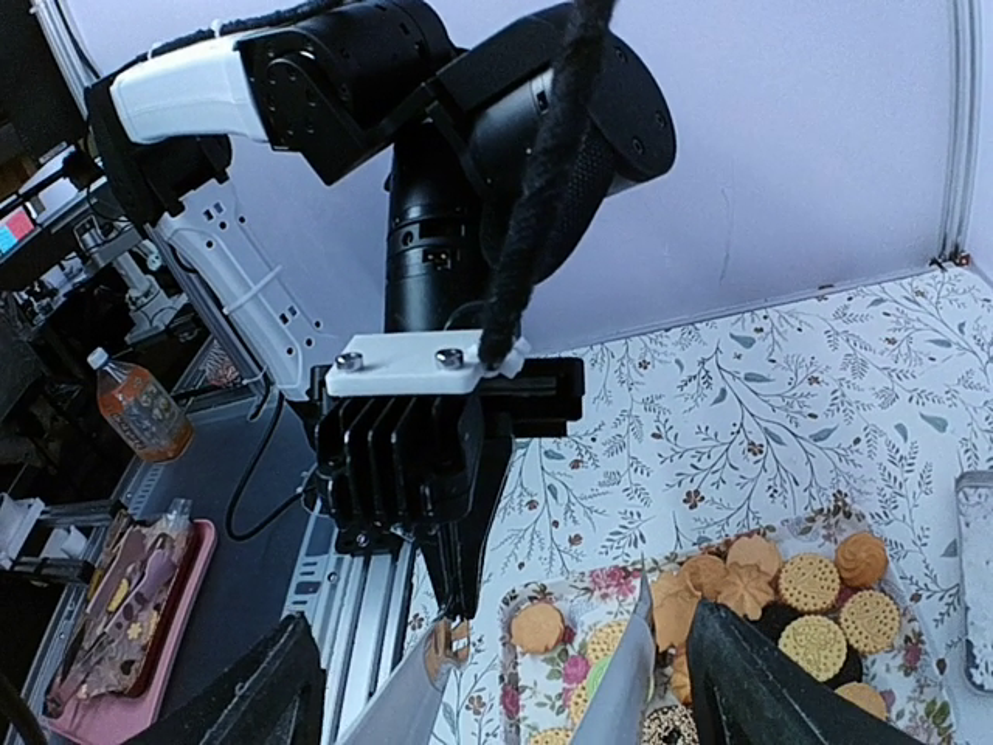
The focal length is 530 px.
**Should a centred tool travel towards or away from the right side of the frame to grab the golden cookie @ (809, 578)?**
towards

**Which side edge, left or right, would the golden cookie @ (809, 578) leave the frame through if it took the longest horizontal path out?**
left

